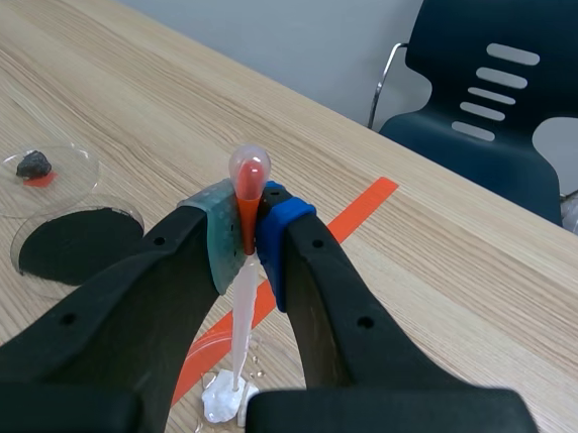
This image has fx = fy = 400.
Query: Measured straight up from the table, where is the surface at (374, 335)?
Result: 189mm
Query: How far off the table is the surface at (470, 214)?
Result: 0mm
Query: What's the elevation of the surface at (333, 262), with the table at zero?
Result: 182mm
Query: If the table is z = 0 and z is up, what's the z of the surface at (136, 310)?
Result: 179mm
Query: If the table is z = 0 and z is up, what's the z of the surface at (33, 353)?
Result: 188mm
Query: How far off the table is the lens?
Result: 247mm
